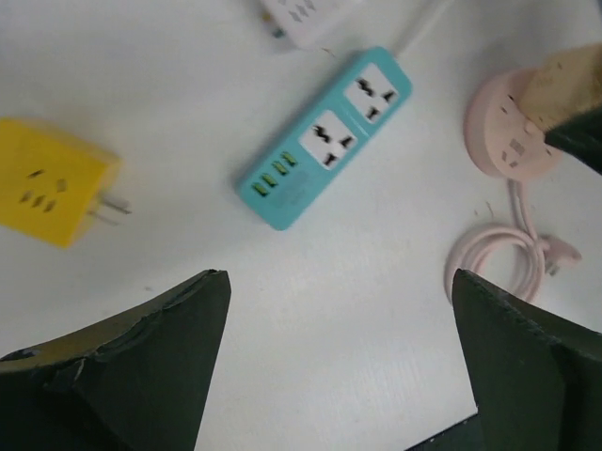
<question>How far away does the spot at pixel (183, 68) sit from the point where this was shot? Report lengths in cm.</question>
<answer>30.6 cm</answer>
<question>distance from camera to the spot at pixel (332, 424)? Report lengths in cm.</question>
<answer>39.3 cm</answer>
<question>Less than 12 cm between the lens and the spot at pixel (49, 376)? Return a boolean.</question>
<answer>True</answer>
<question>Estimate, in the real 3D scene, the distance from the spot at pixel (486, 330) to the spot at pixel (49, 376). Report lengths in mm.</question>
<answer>100 mm</answer>
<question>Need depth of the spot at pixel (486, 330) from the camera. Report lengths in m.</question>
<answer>0.109 m</answer>
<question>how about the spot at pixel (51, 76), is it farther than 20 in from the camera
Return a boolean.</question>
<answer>False</answer>
